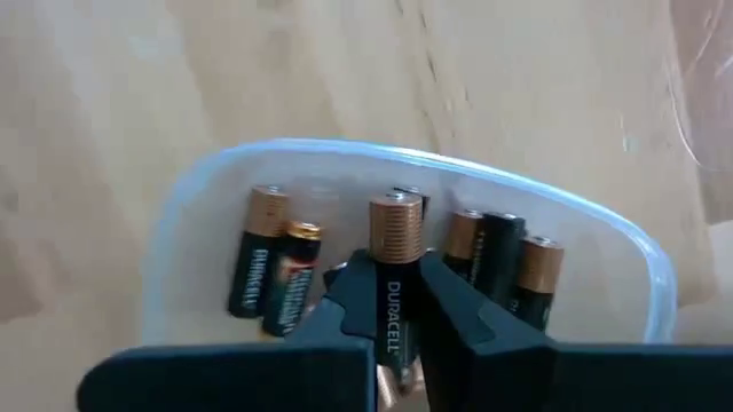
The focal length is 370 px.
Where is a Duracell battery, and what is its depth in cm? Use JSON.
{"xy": [266, 221], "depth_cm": 13.3}
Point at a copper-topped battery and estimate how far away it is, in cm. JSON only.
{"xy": [395, 207], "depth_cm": 9.3}
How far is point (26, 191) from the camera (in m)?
0.142
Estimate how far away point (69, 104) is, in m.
0.138
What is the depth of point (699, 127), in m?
0.143
